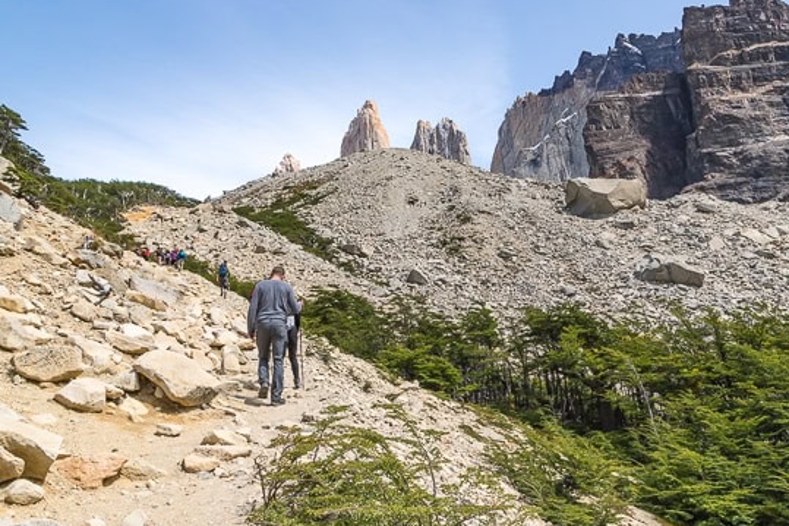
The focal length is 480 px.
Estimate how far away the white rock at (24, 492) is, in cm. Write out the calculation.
Opposite edges: (3, 492), (45, 492)
True size: about 30.8 cm
Apparent size = 45 - 3 = 42 px
Depth = focal length * true size / apparent size = 480 * 30.8 / 42 = 352.0 cm
